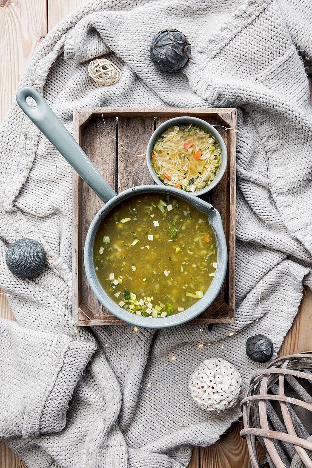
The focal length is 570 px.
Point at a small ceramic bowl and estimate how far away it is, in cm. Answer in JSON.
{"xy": [195, 122], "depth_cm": 78.8}
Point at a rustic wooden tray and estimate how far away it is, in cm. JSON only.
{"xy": [138, 173], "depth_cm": 83.5}
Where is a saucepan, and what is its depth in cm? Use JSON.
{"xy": [112, 202], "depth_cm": 73.0}
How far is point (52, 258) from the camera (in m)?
0.857
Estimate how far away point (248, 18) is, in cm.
83.3
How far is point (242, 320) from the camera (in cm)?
85.2
